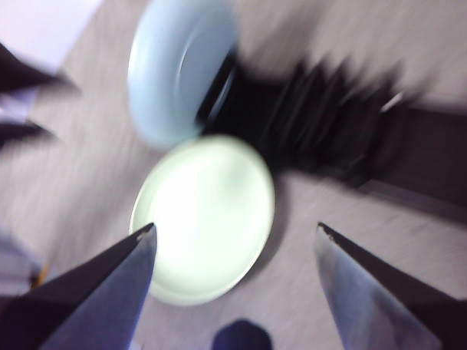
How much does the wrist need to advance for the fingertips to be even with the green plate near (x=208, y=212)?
It's 267 mm.

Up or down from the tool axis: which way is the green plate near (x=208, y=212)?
Go down.

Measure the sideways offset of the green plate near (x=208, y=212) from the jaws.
34 mm to the left, approximately.

